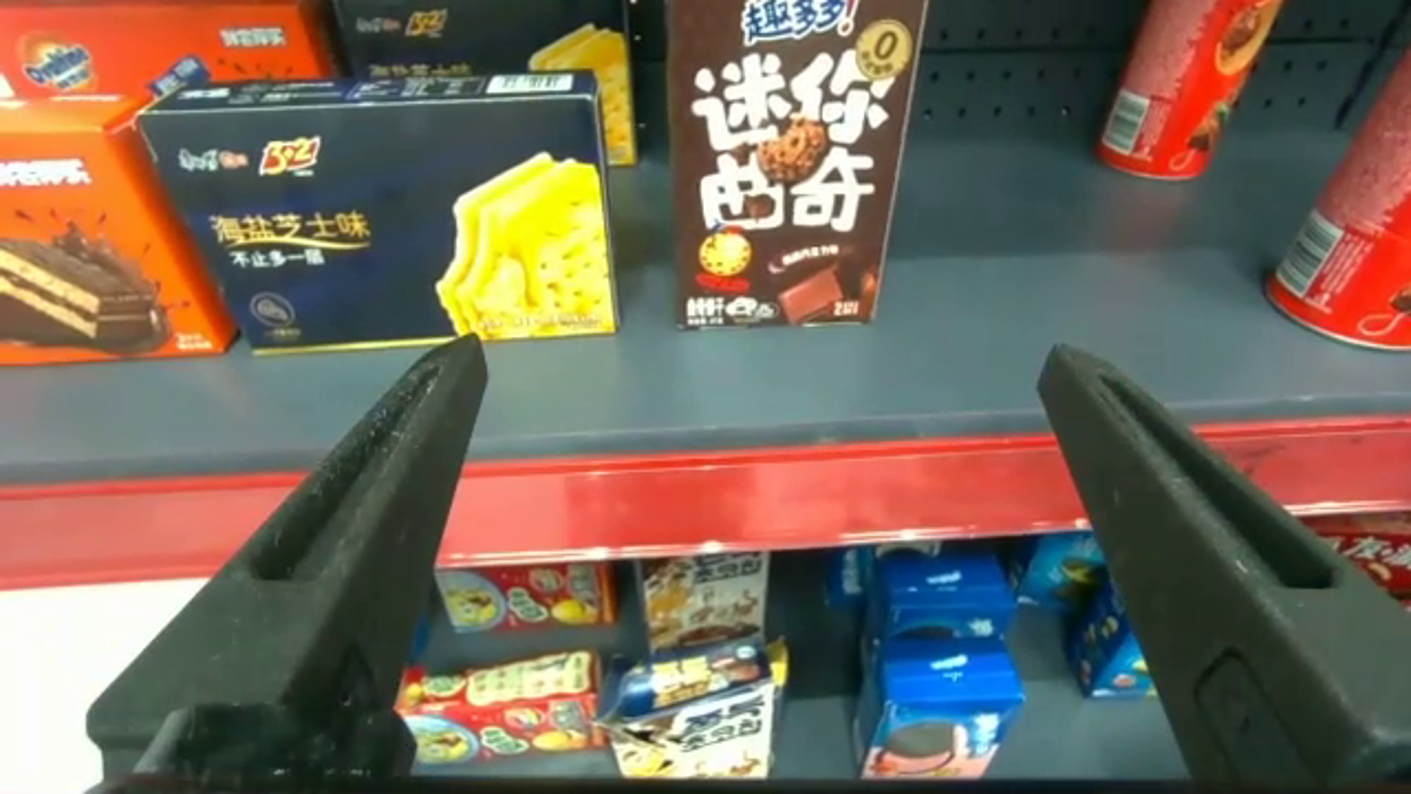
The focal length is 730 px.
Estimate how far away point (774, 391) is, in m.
0.295
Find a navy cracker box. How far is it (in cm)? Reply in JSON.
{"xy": [378, 210], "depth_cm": 27.4}
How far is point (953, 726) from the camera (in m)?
0.507
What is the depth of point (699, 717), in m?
0.468
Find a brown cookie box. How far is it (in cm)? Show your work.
Pixel: (788, 153)
Edge pixels: (673, 164), (898, 164)
Apparent size = 898 − 673 = 225 px
True size ≈ 8.8 cm
Distance from the camera = focal length × true size ÷ apparent size = 730 × 8.8 ÷ 225 = 28.6 cm
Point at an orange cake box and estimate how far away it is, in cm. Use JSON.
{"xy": [89, 232], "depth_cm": 27.2}
